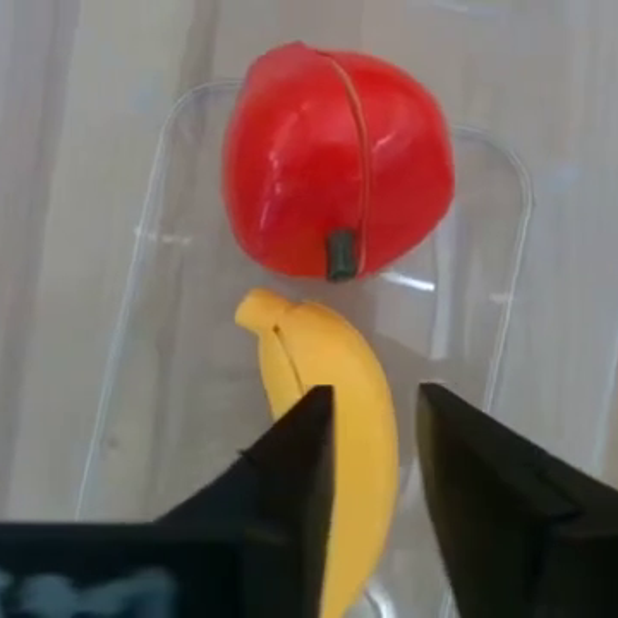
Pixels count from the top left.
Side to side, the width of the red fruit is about 5 centimetres.
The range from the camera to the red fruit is 12 centimetres.
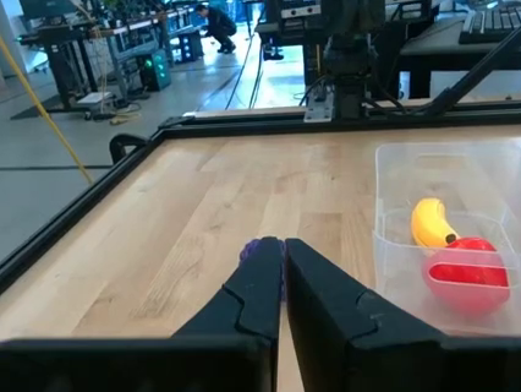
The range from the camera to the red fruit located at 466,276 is 29 centimetres.
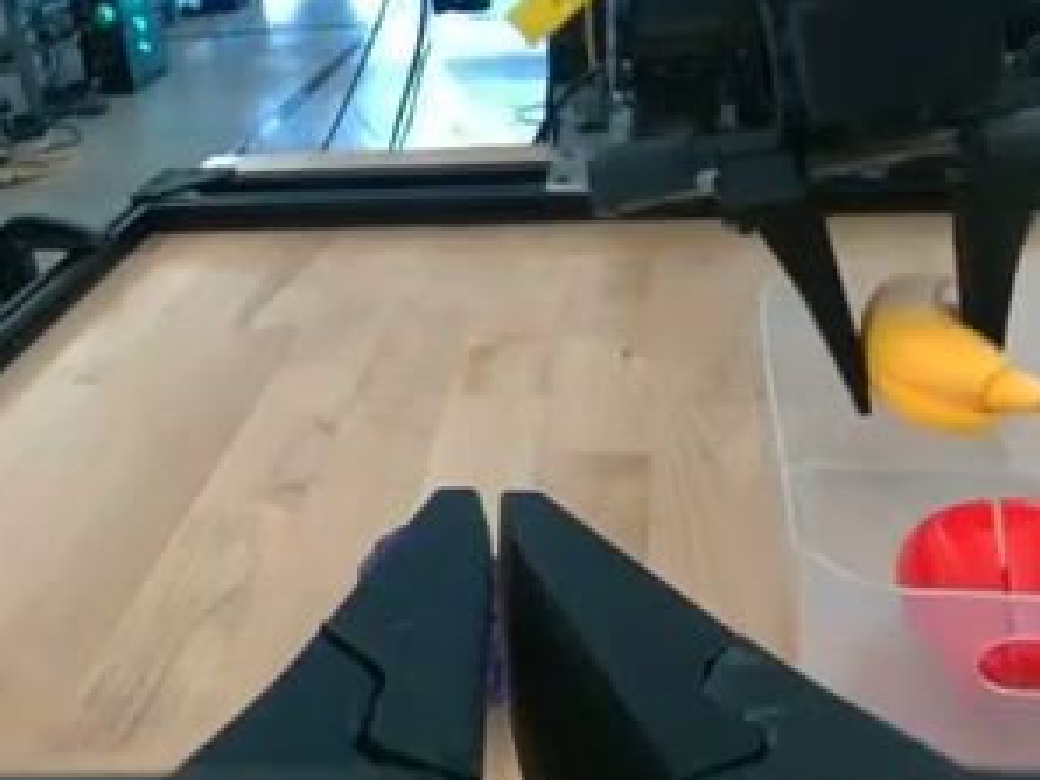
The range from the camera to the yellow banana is 32 centimetres.
